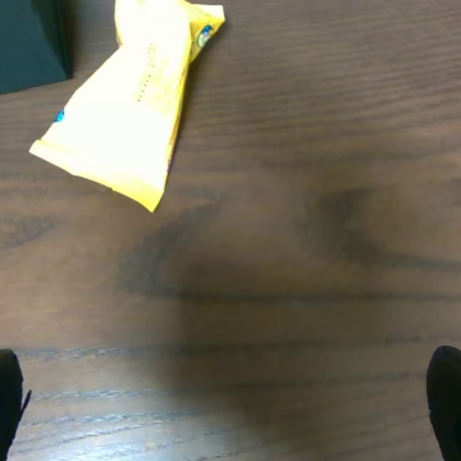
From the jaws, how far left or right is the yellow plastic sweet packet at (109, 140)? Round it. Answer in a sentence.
The off-center distance of the yellow plastic sweet packet at (109, 140) from the gripper centerline is 5 cm left.
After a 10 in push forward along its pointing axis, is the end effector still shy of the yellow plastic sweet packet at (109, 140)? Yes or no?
no
